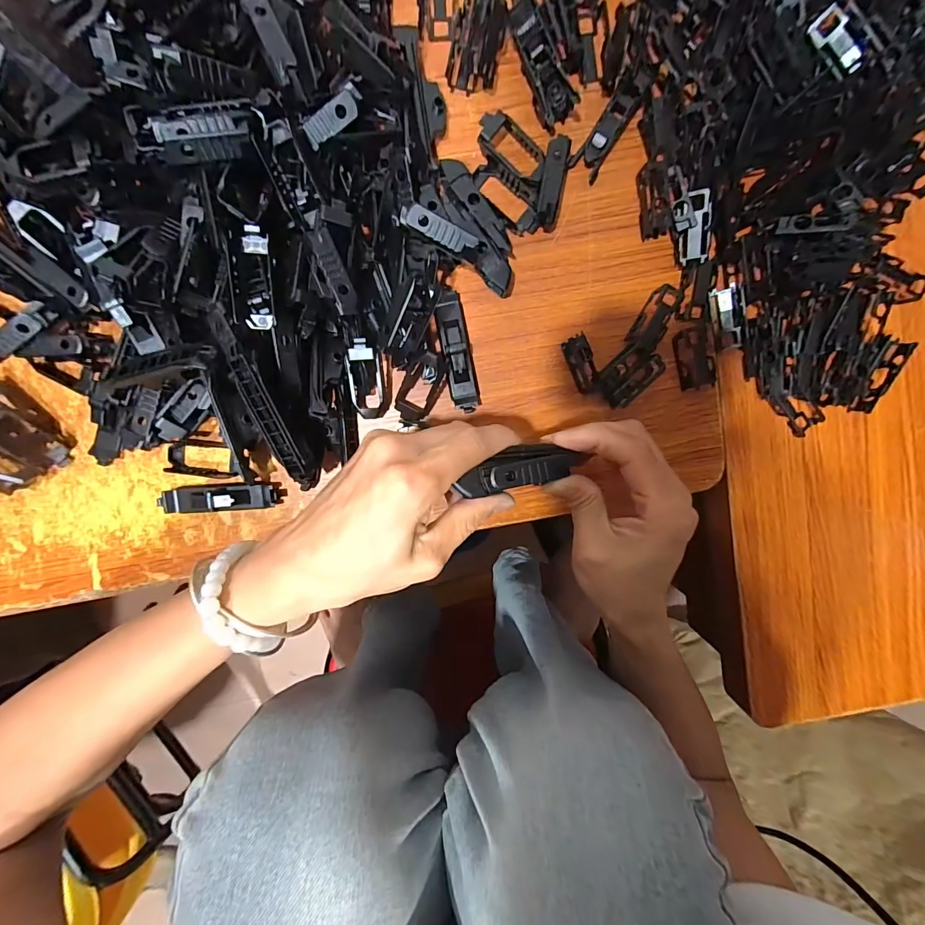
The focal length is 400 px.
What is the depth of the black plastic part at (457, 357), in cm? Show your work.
Endpoints: (443, 288), (469, 413)
Actual size ≈ 8.6 cm
Apparent size = √((469 − 443)² + (413 − 288)²) = 128 px
Distance from the camera = focal length × actual size / apparent size = 400 × 8.6 / 128 = 26.9 cm
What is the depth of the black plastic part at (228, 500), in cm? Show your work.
Endpoints: (157, 502), (285, 494)
Actual size ≈ 8.9 cm
Apparent size = √((285 − 157)² + (502 − 494)²) = 128 px
Distance from the camera = focal length × actual size / apparent size = 400 × 8.9 / 128 = 27.8 cm
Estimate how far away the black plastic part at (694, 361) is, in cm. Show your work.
Endpoints: (688, 325), (701, 389)
Actual size ≈ 4.4 cm
Apparent size = √((701 − 688)² + (389 − 325)²) = 65 px
Distance from the camera = focal length × actual size / apparent size = 400 × 4.4 / 65 = 27.1 cm
